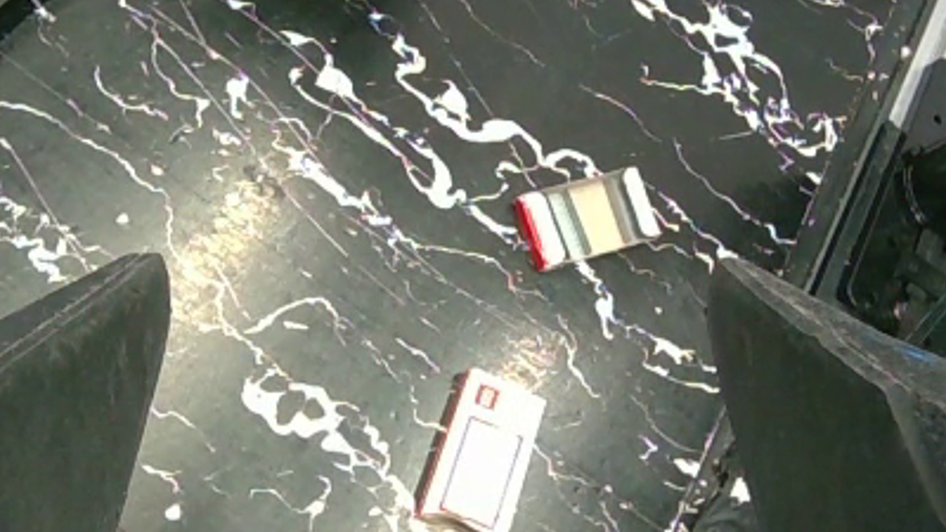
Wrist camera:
How far forward must the end effector still travel before its fingertips draw level with the small box at column 599, row 216? (Unit: centimeters) Digits only.
20.3
Is the small box at column 599, row 216 left or right of the robot hand?
right
